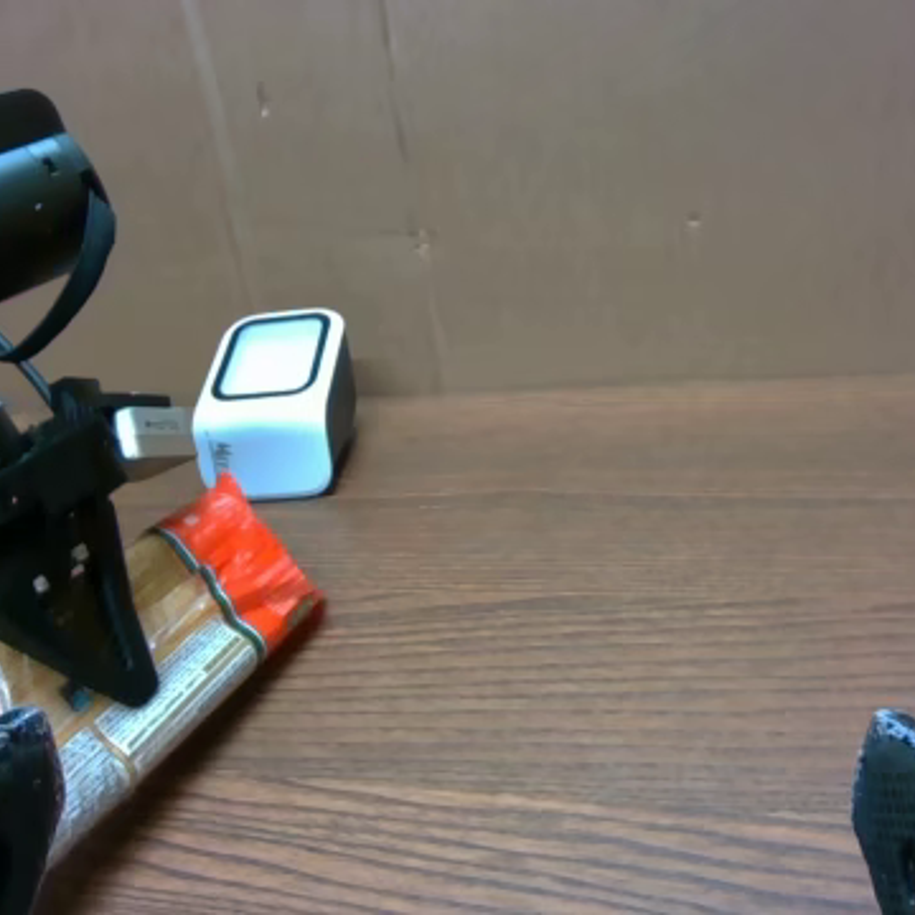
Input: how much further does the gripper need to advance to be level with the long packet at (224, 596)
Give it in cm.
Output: 22.1 cm
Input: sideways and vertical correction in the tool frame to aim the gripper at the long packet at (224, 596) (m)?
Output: 0.098 m left, then 0.129 m down
